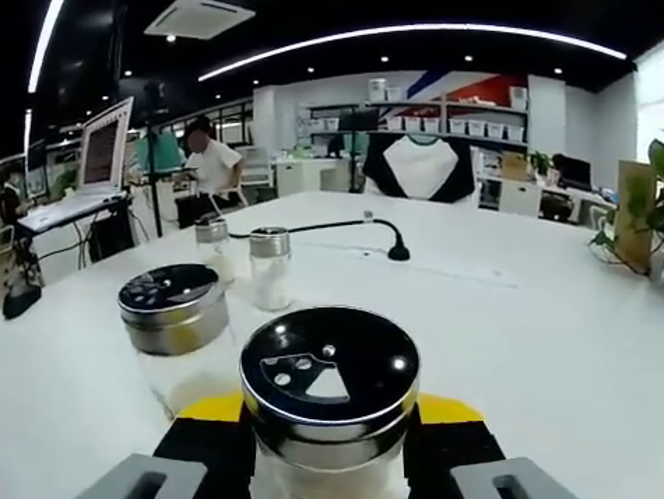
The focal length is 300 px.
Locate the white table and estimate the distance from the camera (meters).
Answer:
(557, 334), 0.252 meters

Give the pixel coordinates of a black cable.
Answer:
(350, 222)

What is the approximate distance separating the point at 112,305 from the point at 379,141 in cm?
115.5

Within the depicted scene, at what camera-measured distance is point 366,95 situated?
499.6 centimetres

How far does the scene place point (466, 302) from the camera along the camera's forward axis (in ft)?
1.10

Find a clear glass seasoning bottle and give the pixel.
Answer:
[329, 425]

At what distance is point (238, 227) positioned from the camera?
68.1 centimetres

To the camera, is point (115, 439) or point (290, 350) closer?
point (290, 350)

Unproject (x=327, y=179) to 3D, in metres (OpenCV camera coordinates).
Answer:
(-0.055, -0.932, 3.862)

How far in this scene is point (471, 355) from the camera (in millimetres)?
242

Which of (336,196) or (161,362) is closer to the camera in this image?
(161,362)

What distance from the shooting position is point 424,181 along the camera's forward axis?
1157mm

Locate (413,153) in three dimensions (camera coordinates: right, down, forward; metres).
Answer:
(0.345, -0.414, 1.183)

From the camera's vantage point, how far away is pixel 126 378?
0.20 metres

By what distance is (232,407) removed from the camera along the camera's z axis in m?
0.09

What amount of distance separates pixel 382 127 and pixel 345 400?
5.37 m

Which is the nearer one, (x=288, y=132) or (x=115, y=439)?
(x=115, y=439)

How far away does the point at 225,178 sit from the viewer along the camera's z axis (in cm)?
229.7

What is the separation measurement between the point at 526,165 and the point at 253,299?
2817mm

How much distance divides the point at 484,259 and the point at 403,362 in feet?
1.50
